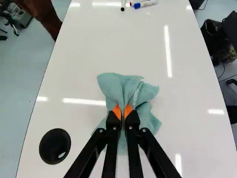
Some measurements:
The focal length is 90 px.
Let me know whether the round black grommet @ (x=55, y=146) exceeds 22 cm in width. No.
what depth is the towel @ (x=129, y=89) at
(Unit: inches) 7.8 in.
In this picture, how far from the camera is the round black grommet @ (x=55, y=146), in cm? 23.3 cm.
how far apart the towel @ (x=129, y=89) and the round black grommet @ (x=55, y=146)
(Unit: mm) 254 mm.
